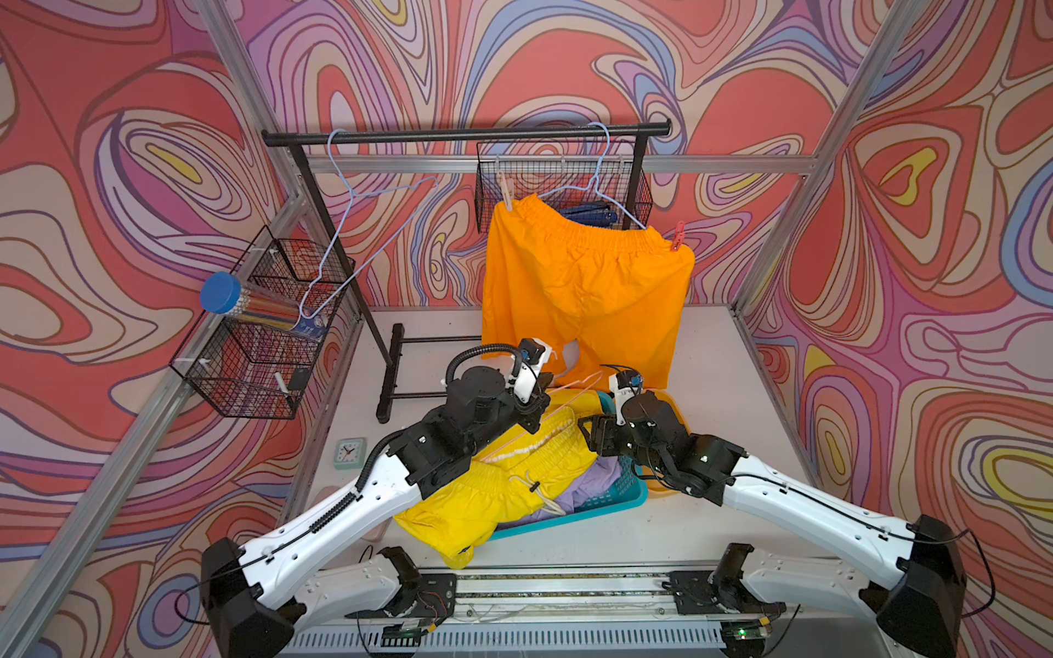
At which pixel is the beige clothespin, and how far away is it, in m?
(508, 188), 0.763 m
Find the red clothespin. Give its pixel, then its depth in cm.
(680, 234), 64.8 cm
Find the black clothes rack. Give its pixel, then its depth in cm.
(393, 396), 102.2 cm
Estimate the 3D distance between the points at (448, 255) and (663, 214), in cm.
58.5
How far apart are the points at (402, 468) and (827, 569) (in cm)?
57.4
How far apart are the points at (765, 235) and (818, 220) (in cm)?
13.8
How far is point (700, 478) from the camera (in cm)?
53.7
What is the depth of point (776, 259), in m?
1.09
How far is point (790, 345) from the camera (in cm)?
103.2
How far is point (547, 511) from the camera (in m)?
0.77
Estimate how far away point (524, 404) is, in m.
0.60
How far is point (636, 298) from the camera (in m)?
0.76
